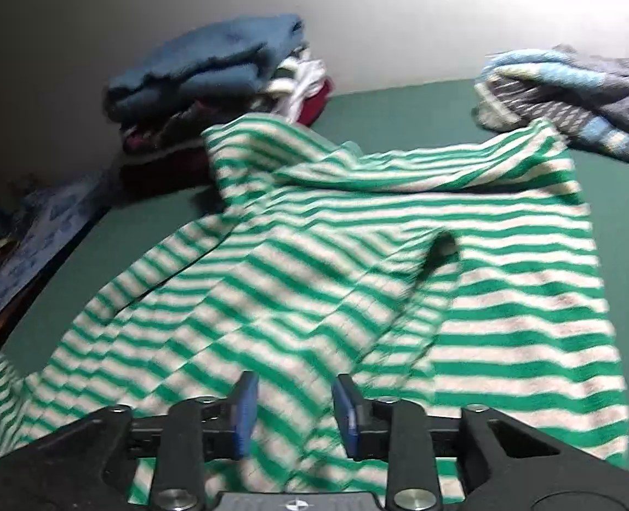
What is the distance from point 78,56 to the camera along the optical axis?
0.642 meters

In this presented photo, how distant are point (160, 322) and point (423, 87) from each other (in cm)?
44.6

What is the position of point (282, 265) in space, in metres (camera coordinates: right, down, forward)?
(-0.021, 0.007, 0.265)

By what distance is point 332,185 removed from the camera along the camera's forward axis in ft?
1.229

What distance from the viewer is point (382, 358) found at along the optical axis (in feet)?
0.691

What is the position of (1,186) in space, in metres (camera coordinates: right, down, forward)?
(-0.699, -0.169, 0.706)

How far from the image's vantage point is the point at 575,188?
0.267 metres

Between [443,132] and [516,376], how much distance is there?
29.2 centimetres

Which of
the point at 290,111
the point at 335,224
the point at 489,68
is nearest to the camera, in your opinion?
the point at 335,224

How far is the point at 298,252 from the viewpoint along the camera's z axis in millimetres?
269

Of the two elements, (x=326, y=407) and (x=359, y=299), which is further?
(x=359, y=299)

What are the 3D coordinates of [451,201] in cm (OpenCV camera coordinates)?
(11.2, -4.5, 31.7)

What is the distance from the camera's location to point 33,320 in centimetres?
37.4

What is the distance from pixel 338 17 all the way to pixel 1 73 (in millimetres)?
799

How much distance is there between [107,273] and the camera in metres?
0.392

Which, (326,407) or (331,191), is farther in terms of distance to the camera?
(331,191)

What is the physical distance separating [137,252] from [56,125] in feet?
2.080

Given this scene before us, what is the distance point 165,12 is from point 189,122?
307 millimetres

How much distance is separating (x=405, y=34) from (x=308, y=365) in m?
0.498

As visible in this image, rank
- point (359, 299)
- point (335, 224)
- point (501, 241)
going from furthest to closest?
point (335, 224) → point (501, 241) → point (359, 299)

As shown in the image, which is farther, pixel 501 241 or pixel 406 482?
pixel 501 241

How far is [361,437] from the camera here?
0.297ft

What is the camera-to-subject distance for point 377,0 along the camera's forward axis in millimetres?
482
